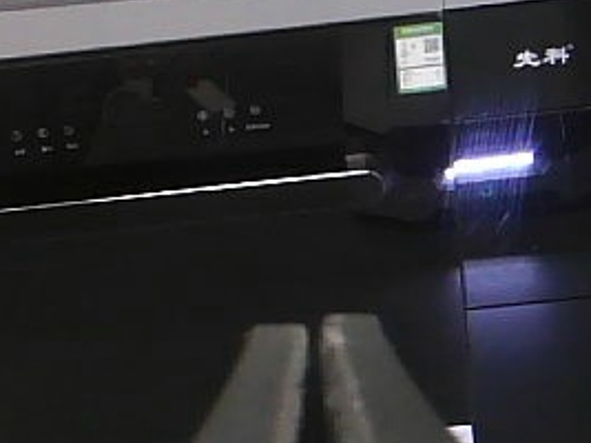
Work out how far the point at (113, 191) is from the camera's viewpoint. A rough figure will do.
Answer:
41 inches.
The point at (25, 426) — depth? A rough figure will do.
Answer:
45 inches.
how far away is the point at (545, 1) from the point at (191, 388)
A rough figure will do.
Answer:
20 inches.
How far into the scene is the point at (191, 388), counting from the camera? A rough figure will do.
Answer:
45 inches.
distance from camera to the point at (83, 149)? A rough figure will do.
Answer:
40 inches.
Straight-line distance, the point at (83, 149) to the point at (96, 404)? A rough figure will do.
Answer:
11 inches.
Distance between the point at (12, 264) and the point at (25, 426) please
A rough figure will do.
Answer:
7 inches.
